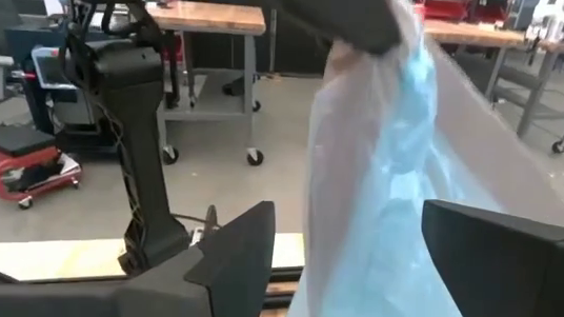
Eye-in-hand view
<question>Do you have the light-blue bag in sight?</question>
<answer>yes</answer>
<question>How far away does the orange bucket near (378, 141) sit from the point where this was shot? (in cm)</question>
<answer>orange bucket not visible</answer>
